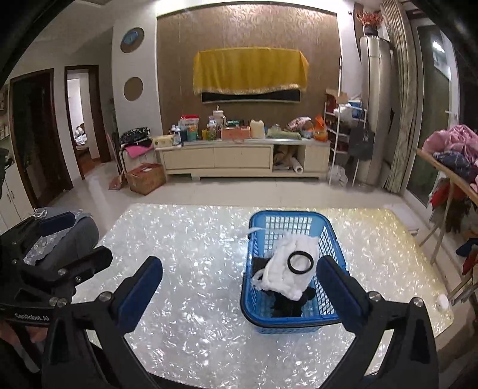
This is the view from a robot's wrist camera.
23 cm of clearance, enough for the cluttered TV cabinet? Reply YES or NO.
NO.
